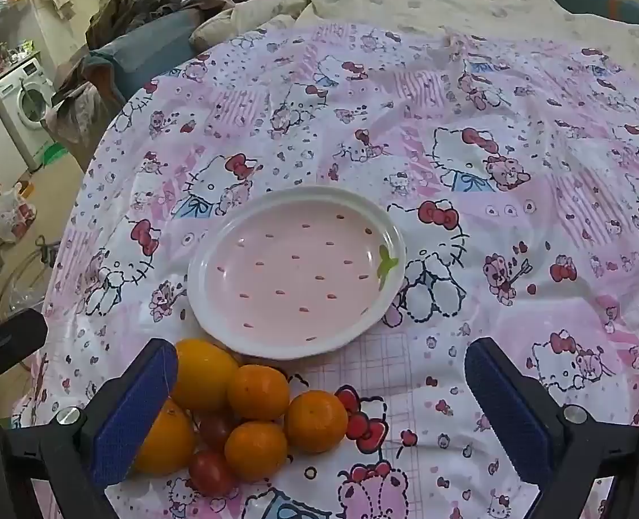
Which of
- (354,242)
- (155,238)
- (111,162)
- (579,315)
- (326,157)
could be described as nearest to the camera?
(579,315)

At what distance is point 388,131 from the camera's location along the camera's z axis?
45.8cm

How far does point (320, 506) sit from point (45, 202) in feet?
7.12

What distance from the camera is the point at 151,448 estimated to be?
19.1 centimetres

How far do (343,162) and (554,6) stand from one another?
1054mm

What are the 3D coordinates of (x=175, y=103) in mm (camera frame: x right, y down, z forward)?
(-253, -271, 534)

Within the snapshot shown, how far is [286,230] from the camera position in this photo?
1.216 feet

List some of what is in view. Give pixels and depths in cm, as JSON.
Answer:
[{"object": "Hello Kitty sheet", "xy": [534, 160], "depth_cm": 34.3}, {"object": "empty pink strawberry-pattern plate", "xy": [299, 271], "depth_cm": 33.6}, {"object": "cream duvet", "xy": [477, 12], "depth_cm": 84.5}]

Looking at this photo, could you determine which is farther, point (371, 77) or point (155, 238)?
point (371, 77)

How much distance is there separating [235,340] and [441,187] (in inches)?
10.29

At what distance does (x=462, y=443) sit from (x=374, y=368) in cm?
8.8

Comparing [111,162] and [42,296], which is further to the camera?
[42,296]

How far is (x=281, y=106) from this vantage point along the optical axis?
1.773 ft

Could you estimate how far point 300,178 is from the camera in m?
0.41

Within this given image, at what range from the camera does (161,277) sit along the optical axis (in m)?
0.34

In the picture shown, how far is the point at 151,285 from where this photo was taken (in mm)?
338

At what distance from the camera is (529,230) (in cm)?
30.1

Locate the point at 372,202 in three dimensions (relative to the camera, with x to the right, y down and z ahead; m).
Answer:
(0.053, -0.057, 0.345)
